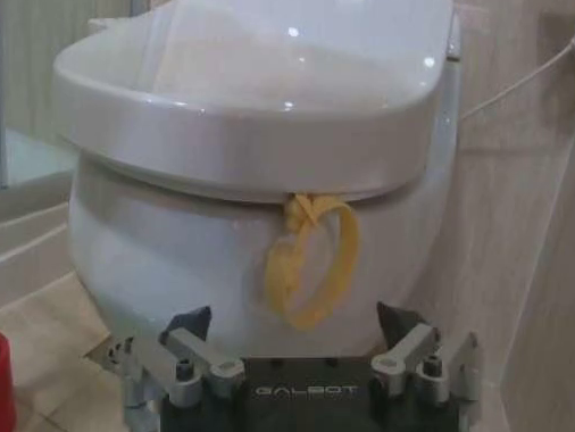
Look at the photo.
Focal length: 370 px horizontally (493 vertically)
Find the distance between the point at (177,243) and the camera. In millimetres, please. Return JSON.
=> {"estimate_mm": 238}
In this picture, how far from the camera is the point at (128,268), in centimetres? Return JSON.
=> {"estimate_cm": 24.9}
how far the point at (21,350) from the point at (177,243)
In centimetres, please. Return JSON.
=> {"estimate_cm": 54.7}
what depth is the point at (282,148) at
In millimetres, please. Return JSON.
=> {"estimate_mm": 223}
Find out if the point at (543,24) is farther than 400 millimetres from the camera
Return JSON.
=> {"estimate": true}
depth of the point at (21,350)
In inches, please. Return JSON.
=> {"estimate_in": 23.9}
